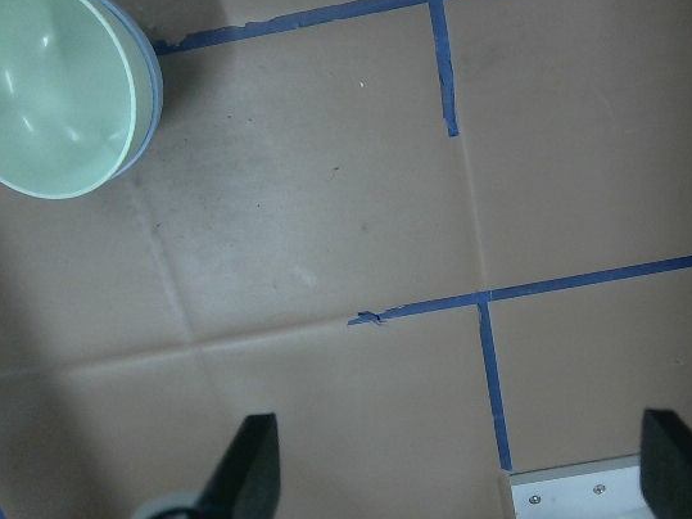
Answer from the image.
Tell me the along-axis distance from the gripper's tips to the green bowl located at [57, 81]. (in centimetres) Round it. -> 27 centimetres ahead.
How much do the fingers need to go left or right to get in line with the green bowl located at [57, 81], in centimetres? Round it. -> Should be 26 centimetres left.
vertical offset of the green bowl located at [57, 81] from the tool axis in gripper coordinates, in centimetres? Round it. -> It's 12 centimetres up.
